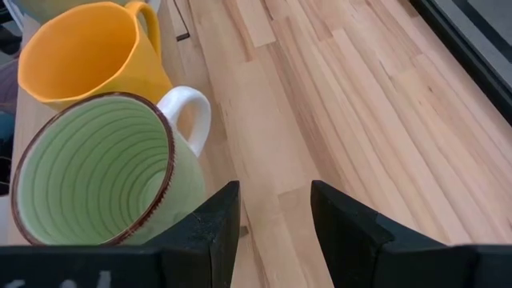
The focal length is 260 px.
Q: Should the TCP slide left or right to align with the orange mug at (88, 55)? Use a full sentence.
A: Relative to the gripper, the orange mug at (88, 55) is on the left.
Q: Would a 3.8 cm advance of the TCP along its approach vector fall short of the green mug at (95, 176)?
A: yes
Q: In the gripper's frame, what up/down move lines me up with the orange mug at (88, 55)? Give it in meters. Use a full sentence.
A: In the tool frame, the vertical correction needed to align with the orange mug at (88, 55) is 0.051 m up.
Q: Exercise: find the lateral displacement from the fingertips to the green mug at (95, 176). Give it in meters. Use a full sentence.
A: To line the gripper up with the green mug at (95, 176), it needs to move 0.117 m left.
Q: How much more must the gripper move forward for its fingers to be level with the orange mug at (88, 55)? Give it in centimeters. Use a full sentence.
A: The remaining forward travel before the fingers are even with the orange mug at (88, 55) is 13.0 cm.
